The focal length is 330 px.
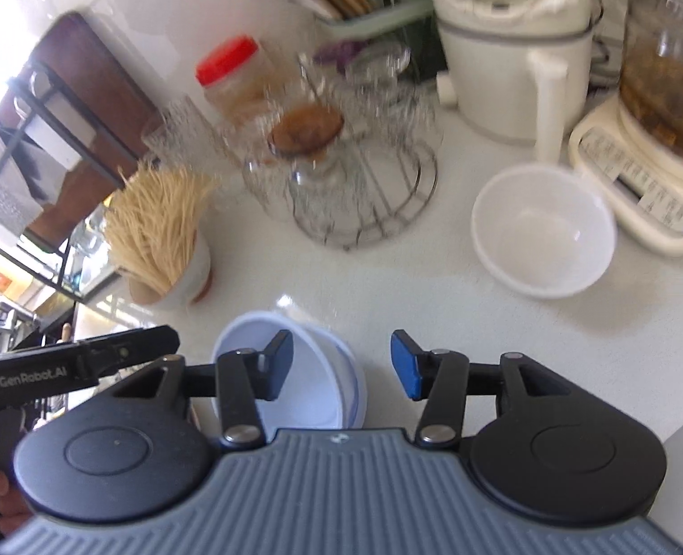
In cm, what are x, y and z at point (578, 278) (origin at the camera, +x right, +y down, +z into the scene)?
(19.1, 0.4, 21.8)

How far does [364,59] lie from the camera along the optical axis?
25.4cm

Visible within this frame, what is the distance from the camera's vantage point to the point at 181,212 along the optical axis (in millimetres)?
320

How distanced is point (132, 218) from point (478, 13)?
0.406 m

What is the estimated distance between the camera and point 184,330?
1.203 ft

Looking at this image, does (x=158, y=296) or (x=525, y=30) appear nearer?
(x=525, y=30)

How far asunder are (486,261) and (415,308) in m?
0.079

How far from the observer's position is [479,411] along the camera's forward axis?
0.220 m

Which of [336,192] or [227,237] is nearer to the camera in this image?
[336,192]

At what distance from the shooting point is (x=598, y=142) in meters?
0.229

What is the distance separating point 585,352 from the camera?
0.203 meters

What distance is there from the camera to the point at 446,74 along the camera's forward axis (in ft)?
1.053

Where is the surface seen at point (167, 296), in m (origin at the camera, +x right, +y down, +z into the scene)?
(-0.179, 0.022, 0.310)

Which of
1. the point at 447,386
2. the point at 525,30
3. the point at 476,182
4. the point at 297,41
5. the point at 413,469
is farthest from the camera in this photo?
the point at 297,41

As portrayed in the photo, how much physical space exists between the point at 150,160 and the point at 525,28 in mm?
429

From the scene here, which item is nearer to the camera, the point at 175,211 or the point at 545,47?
the point at 545,47

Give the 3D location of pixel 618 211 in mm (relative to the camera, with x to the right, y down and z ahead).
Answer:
(234, -51, 203)

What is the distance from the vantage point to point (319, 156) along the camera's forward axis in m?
0.244

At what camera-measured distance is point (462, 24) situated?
215mm

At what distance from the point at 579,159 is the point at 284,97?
0.282 m

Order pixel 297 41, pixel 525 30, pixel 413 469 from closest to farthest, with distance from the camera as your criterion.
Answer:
pixel 413 469 < pixel 525 30 < pixel 297 41

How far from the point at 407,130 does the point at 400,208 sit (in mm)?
77

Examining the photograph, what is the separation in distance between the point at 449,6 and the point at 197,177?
31.1 centimetres
